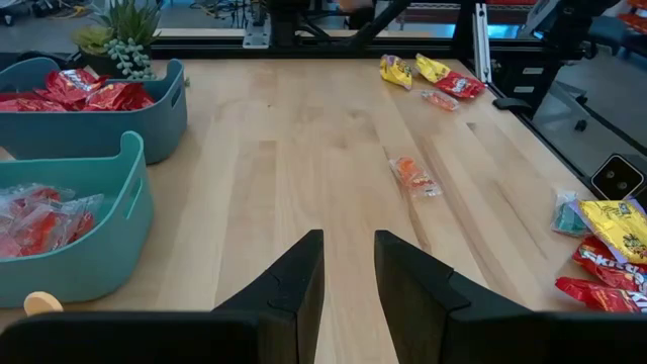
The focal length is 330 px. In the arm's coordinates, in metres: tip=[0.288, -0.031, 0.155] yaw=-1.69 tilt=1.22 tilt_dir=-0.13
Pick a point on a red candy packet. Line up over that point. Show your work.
Red candy packet: at (612, 299)
Going straight down, the gripper lands: below the image
Gap right in the image ≈ 0.209 m
Gap up in the image ≈ 0.059 m
Image right, in the arm's axes = (cos(yaw), sin(yaw)) = (cos(-1.69), sin(-1.69)) = (-0.119, -0.993)
Image up, in the arm's axes = (-sin(yaw), cos(yaw)) = (0.993, -0.119)
Move = gap right × image right + gap up × image up = 0.209 × (-0.119, -0.993) + 0.059 × (0.993, -0.119) = (0.034, -0.215) m
Target = tip + move = (0.288, -0.031) + (0.034, -0.215) = (0.322, -0.246) m
Length of the move = √(0.034² + (-0.215)²) = 0.218 m
Lined up to begin with (within 0.02 m)? 0.218 ≥ 0.02, so no
